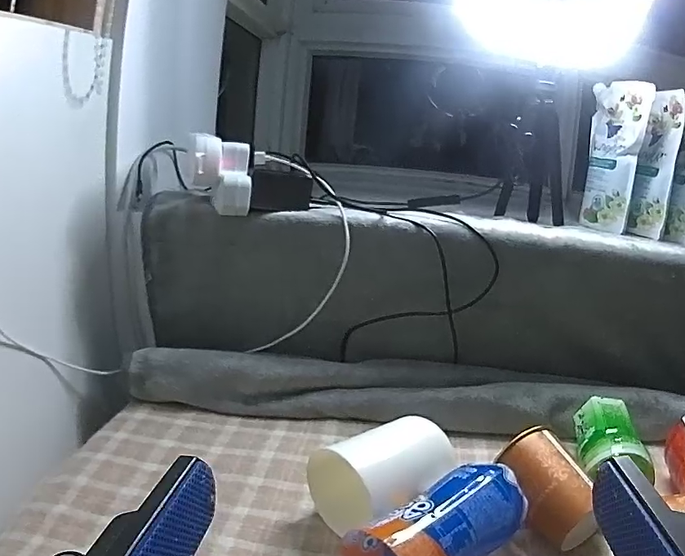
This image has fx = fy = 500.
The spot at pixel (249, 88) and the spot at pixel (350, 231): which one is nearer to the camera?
the spot at pixel (350, 231)
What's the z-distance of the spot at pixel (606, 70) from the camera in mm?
~1064 mm
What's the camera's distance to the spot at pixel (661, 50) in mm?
~1036 mm
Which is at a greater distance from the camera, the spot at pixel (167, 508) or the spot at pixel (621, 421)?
the spot at pixel (621, 421)
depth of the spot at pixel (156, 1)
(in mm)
~529 mm
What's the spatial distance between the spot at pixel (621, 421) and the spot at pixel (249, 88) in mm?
~1045 mm
